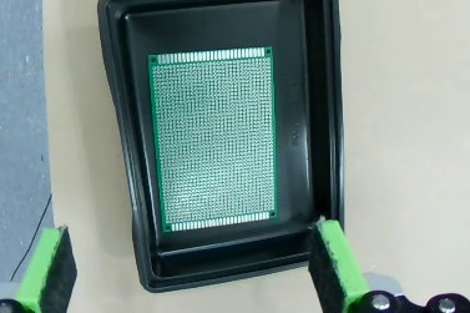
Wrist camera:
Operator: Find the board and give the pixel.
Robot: (213, 141)
